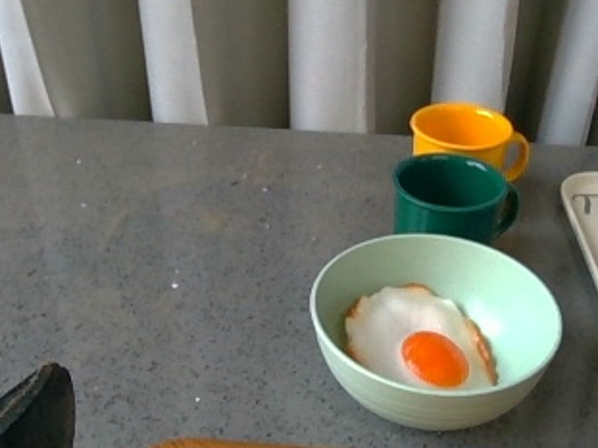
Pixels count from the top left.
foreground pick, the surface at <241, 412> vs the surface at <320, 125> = surface at <241, 412>
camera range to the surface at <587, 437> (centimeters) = 39.7
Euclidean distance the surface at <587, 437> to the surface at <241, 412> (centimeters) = 18.3
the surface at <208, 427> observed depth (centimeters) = 40.3
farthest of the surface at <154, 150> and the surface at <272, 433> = surface at <154, 150>
